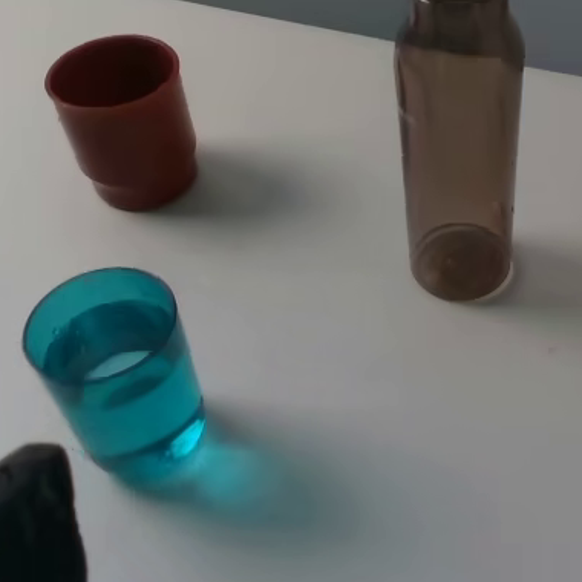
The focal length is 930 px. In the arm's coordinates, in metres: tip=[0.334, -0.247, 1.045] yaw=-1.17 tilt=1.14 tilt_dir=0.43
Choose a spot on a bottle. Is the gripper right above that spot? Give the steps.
Bottle: pixel (460, 123)
Spot straight below the gripper: below the image
Gap right in the image ≈ 0.022 m
Gap up in the image ≈ 0.291 m
Image right, in the arm's axes = (cos(yaw), sin(yaw)) = (cos(-1.17), sin(-1.17)) = (0.390, -0.921)
Image up, in the arm's axes = (-sin(yaw), cos(yaw)) = (0.921, 0.390)
Move = gap right · image right + gap up · image up = 0.022 · (0.390, -0.921) + 0.291 · (0.921, 0.390) = (0.277, 0.093) m
Target = tip + move = (0.334, -0.247) + (0.277, 0.093) = (0.611, -0.154) m
Length of the move = √(0.277² + 0.093²) = 0.292 m
Lined up (within 0.02 m)? 0.292 ≥ 0.02, so no
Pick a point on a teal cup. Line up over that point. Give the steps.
Teal cup: pixel (117, 376)
Spot straight below the gripper: below the image
Gap right in the image ≈ -0.136 m
Gap up in the image ≈ 0.177 m
Image right, in the arm's axes = (cos(yaw), sin(yaw)) = (cos(-1.17), sin(-1.17)) = (0.390, -0.921)
Image up, in the arm's axes = (-sin(yaw), cos(yaw)) = (0.921, 0.390)
Move = gap right · image right + gap up · image up = -0.136 · (0.390, -0.921) + 0.177 · (0.921, 0.390) = (0.110, 0.194) m
Target = tip + move = (0.334, -0.247) + (0.110, 0.194) = (0.444, -0.053) m
Length of the move = √(0.110² + 0.194²) = 0.223 m
Already lined up (within 0.02 m)? 0.223 ≥ 0.02, so no
